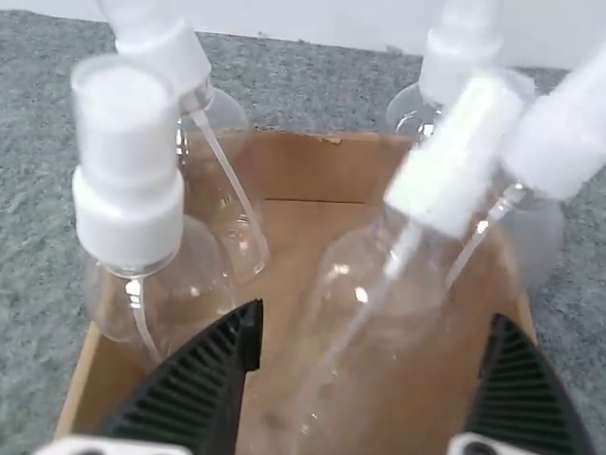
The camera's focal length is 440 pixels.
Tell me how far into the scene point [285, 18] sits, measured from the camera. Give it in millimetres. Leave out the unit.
364
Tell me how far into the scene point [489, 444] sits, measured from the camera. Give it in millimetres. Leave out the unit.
70
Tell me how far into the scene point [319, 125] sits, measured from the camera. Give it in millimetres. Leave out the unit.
337
